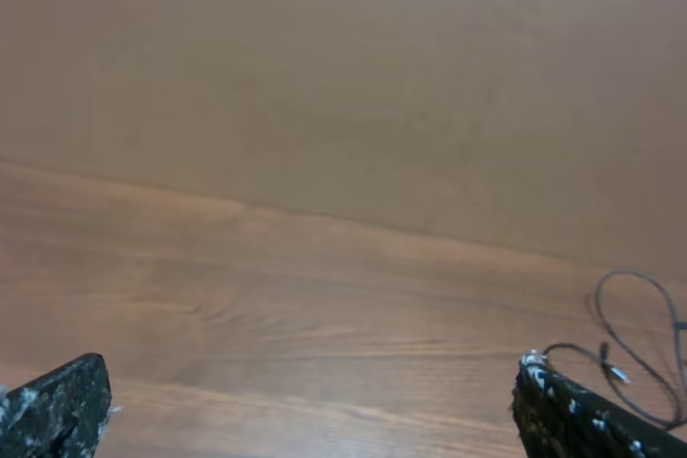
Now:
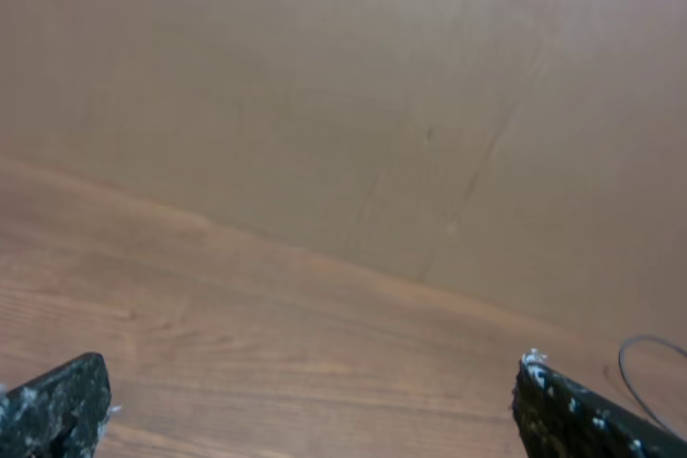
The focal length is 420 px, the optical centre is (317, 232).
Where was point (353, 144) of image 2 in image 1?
[352, 133]
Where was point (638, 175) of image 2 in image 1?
[630, 126]
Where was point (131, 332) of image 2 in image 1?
[197, 322]
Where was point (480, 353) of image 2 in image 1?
[467, 298]
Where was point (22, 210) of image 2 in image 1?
[104, 229]
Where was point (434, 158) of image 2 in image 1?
[426, 135]
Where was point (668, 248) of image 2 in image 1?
[663, 185]
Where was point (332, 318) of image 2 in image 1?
[343, 285]
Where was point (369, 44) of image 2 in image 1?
[355, 48]
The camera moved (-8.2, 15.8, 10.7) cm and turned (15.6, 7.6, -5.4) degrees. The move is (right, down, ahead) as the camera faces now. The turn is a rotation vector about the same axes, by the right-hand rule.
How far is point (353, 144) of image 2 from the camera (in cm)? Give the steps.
In image 1: (352, 133)
Lens distortion: small
With the camera's turn undone = (352, 133) rotated by (-15.6, -7.6, 5.4) degrees = (299, 250)
Shift in y = 250 - 144 = 106 px
Pixels from centre = 250 - 232 = 18 px
Depth = (focal length × move down - pixels from centre × move ahead) / shift = (420 × 15.8 - 18 × 10.7) / 106 = (6636 - 192.6) / 106 = 6443.4 / 106 = 60.8 cm
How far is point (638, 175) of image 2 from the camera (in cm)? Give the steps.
In image 1: (630, 126)
Lens distortion: small
With the camera's turn undone = (630, 126) rotated by (-15.6, -7.6, 5.4) degrees = (548, 271)
Shift in y = 271 - 175 = 96 px
Pixels from centre = 271 - 232 = 39 px
Depth = (focal length × move down - pixels from centre × move ahead) / shift = (420 × 15.8 - 39 × 10.7) / 96 = (6636 - 417.3) / 96 = 6218.7 / 96 = 64.8 cm
